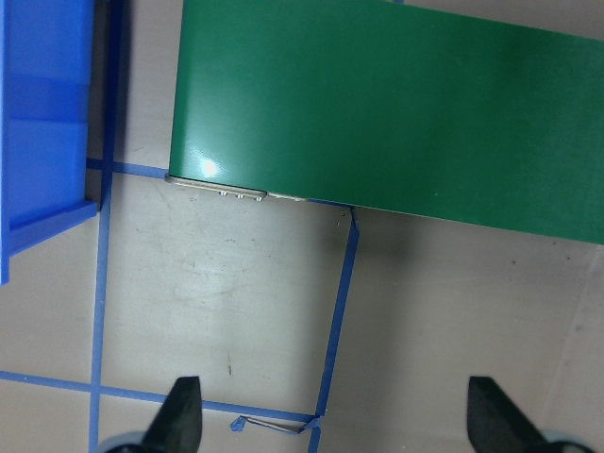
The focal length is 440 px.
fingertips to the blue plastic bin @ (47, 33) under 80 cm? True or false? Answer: True
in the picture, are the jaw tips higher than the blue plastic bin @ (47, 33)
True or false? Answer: False
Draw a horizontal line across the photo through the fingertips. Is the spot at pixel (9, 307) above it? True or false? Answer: True
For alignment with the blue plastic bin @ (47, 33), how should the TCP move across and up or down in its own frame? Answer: Left 19.7 cm / up 18.0 cm
